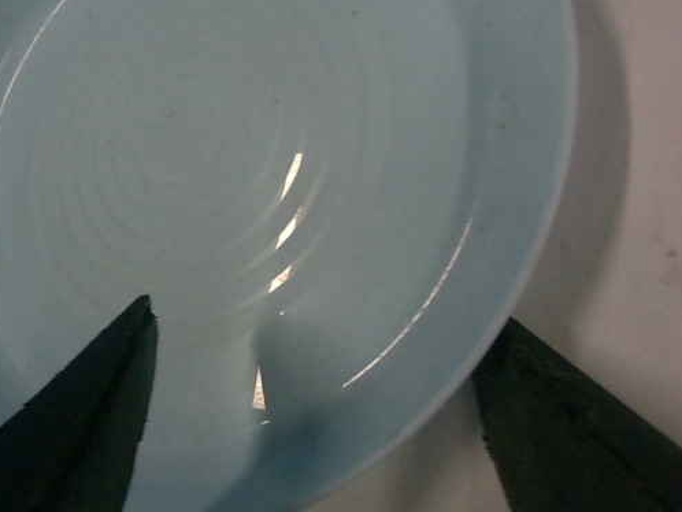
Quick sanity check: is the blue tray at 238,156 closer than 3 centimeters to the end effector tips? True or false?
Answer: False
